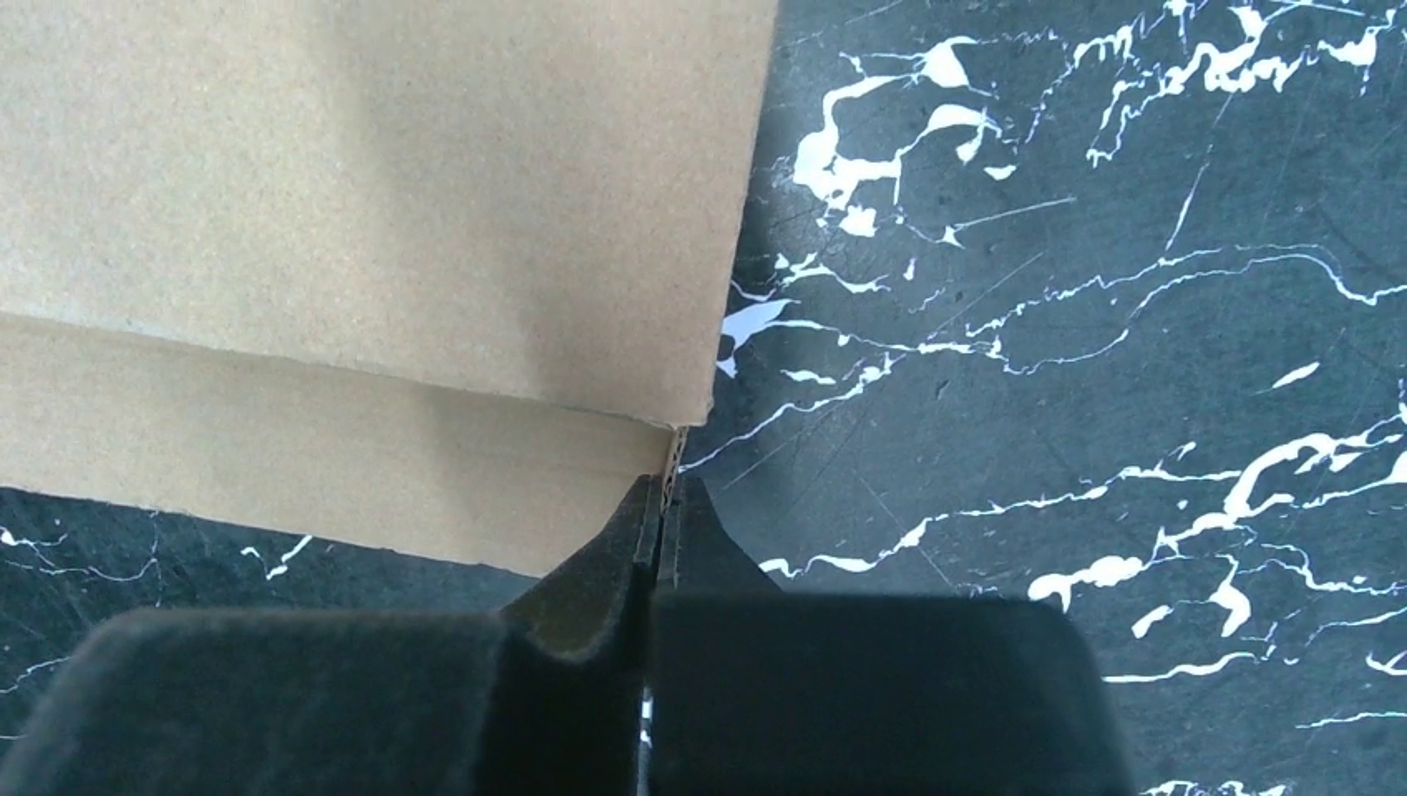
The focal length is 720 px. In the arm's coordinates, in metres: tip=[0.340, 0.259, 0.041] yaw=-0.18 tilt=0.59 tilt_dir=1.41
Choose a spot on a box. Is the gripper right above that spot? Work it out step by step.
Box: at (369, 211)
Going straight down, the gripper lands at: (670, 463)
Error right in the picture ≈ -0.036 m
Error up in the picture ≈ 0.058 m
Picture right, in the arm's axes = (cos(yaw), sin(yaw)) = (cos(-0.18), sin(-0.18)) = (0.984, -0.179)
Picture up, in the arm's axes = (-sin(yaw), cos(yaw)) = (0.179, 0.984)
Move = error right * picture right + error up * picture up = -0.036 * (0.984, -0.179) + 0.058 * (0.179, 0.984) = (-0.025, 0.064) m
Target = tip + move = (0.340, 0.259) + (-0.025, 0.064) = (0.315, 0.323) m
Distance to move = sqrt((-0.025)^2 + 0.064^2) = 0.069 m
Lined up (within 0.02 m)? 0.069 >= 0.02, so no
